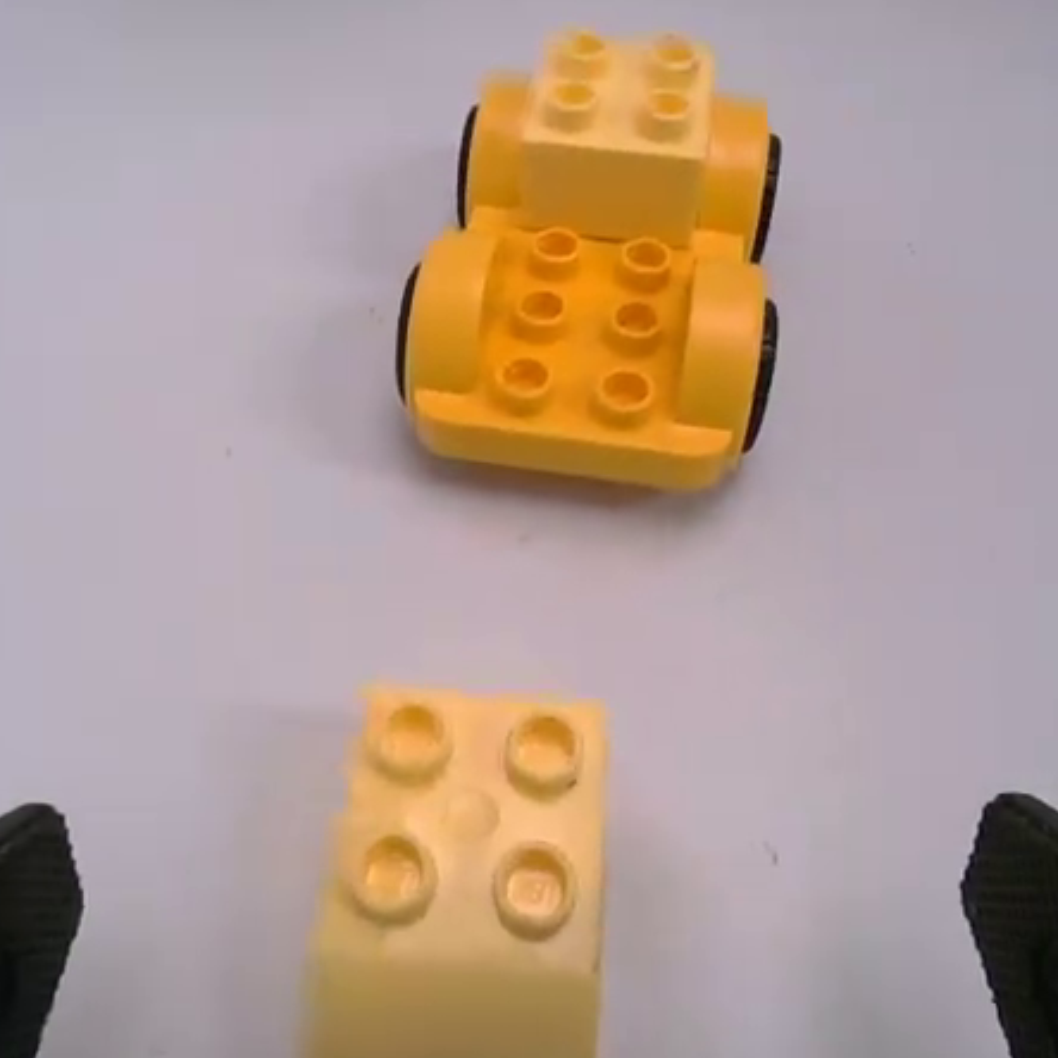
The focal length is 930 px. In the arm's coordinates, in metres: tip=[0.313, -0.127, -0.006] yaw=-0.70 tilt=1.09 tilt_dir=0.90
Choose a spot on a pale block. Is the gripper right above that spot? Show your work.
Pale block: pixel (468, 890)
Going straight down, the gripper lands at: (529, 874)
Gap right in the picture ≈ -0.007 m
Gap up in the picture ≈ -0.002 m
Picture right, in the arm's axes = (cos(yaw), sin(yaw)) = (cos(-0.70), sin(-0.70)) = (0.765, -0.644)
Picture up, in the arm's axes = (-sin(yaw), cos(yaw)) = (0.644, 0.765)
Move = gap right × picture right + gap up × picture up = -0.007 × (0.765, -0.644) + (-0.002) × (0.644, 0.765) = (-0.007, 0.003) m
Goal = tip + move = (0.313, -0.127) + (-0.007, 0.003) = (0.306, -0.124) m
Length of the move = √((-0.007)² + 0.003²) = 0.008 m
Lined up (within 0.02 m)? 0.008 < 0.02, so yes
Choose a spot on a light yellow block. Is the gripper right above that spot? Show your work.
Light yellow block: pixel (620, 139)
Going straight down, the gripper lands at: (529, 874)
Gap right in the picture ≈ 0.018 m
Gap up in the picture ≈ 0.116 m
Picture right, in the arm's axes = (cos(yaw), sin(yaw)) = (cos(-0.70), sin(-0.70)) = (0.765, -0.644)
Picture up, in the arm's axes = (-sin(yaw), cos(yaw)) = (0.644, 0.765)
Move = gap right × picture right + gap up × picture up = 0.018 × (0.765, -0.644) + 0.116 × (0.644, 0.765) = (0.088, 0.077) m
Goal = tip + move = (0.313, -0.127) + (0.088, 0.077) = (0.401, -0.050) m
Length of the move = √(0.088² + 0.077²) = 0.117 m
Lined up (within 0.02 m)? 0.117 ≥ 0.02, so no
